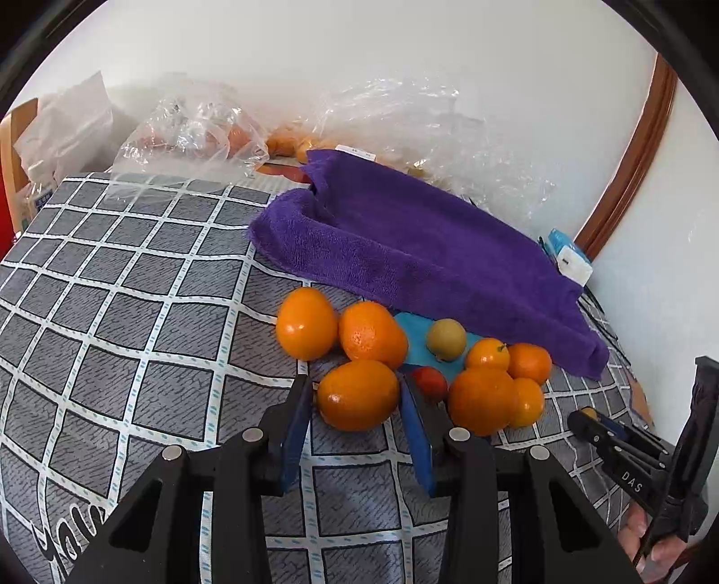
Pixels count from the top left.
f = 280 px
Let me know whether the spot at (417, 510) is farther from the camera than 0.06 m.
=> yes
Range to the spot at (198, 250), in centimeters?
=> 16.4 cm
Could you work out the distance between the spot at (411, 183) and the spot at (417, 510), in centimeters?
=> 33.6 cm
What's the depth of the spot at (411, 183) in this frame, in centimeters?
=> 31.9 cm
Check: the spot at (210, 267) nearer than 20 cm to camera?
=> yes
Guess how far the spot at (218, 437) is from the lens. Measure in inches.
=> 3.9 in
